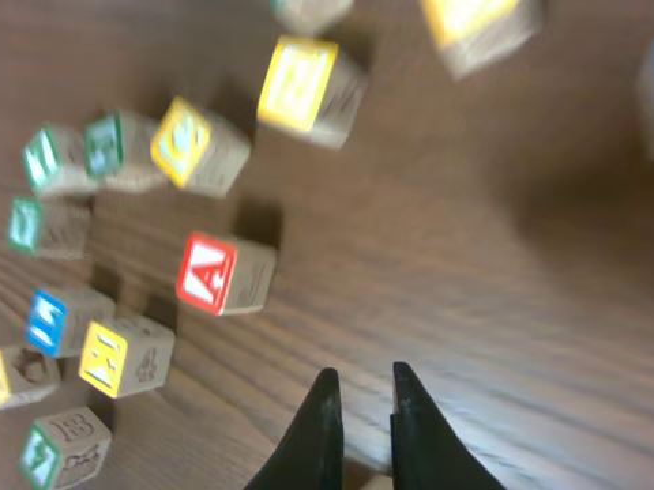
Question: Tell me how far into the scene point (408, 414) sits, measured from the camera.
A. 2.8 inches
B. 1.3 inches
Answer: A.

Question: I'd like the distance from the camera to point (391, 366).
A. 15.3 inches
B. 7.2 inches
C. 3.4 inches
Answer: B.

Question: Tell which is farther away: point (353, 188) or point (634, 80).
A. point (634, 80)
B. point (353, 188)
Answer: B.

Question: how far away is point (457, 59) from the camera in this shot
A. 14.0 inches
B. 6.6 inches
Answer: B.

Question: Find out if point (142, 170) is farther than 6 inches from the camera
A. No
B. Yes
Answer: B.

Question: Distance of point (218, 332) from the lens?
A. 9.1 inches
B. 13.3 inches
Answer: A.

